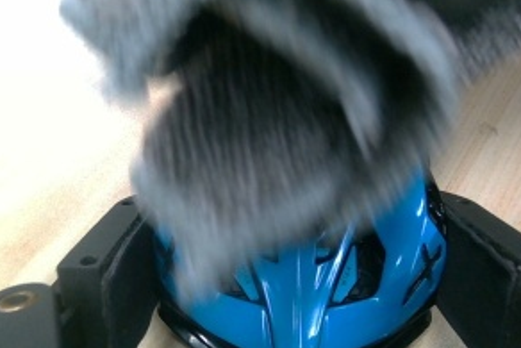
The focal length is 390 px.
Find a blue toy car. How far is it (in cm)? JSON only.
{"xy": [320, 307], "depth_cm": 7.4}
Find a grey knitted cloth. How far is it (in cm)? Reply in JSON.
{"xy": [288, 184], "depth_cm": 5.0}
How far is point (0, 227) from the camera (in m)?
0.11
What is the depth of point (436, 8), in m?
0.08
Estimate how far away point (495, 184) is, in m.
0.12
